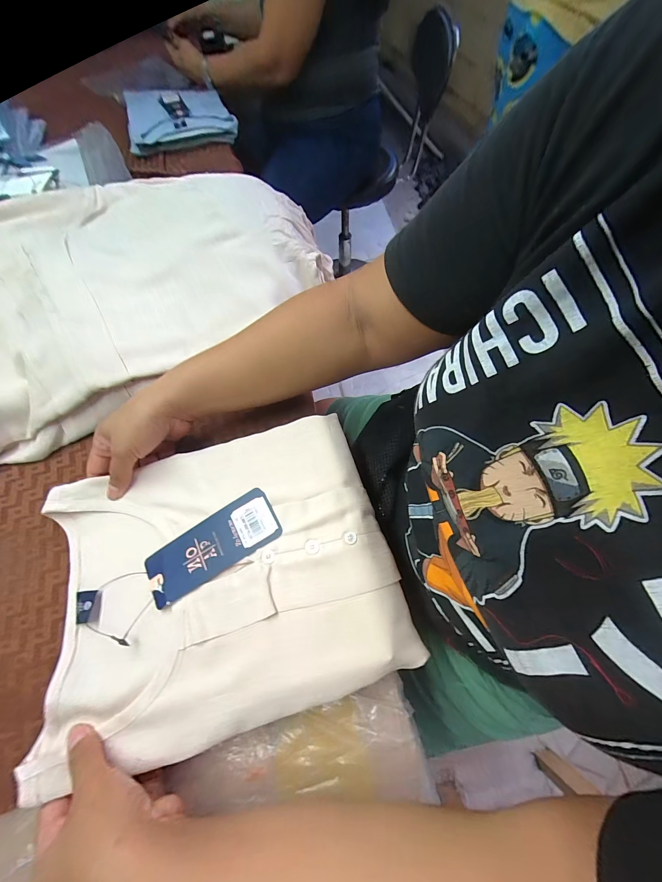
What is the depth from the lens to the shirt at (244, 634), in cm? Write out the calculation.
Edges: (15, 776), (426, 649)
True span parallel to the image plane ≈ 35.9 cm
Span in the image = √((426 - 15)² + (776 - 649)²) = 430 px
Focal length ≈ 320 px
Distance from the camera = focal length × true span / span in the image = 320 × 35.9 / 430 = 26.7 cm
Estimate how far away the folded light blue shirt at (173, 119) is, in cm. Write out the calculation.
Edges: (128, 133), (236, 118)
True span parallel to the image plane ≈ 24.6 cm
Span in the image = √((236 - 128)² + (133 - 118)²) = 109 px
Distance from the camera = focal length × true span / span in the image = 320 × 24.6 / 109 = 72.2 cm
